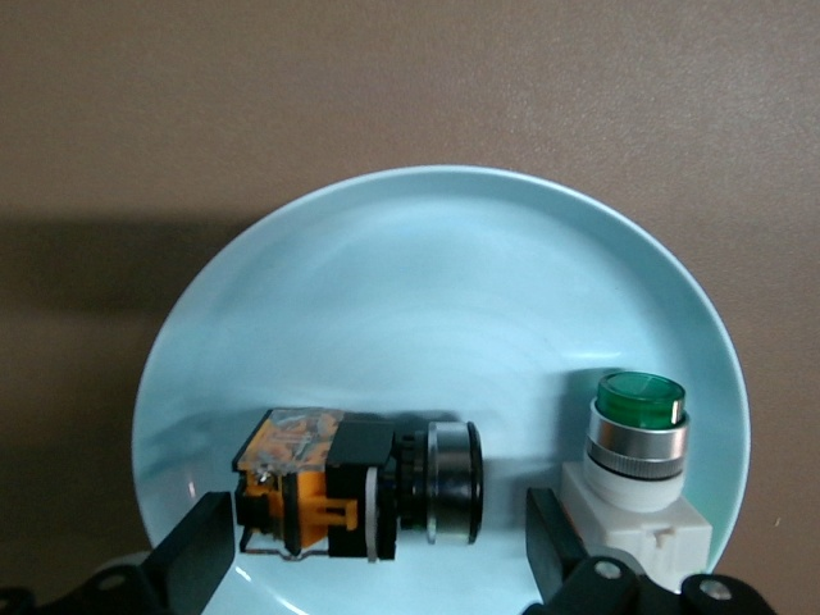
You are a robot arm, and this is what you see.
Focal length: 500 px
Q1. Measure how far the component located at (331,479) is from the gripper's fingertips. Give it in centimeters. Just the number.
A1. 4.1

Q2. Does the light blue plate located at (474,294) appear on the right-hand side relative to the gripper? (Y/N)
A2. Y

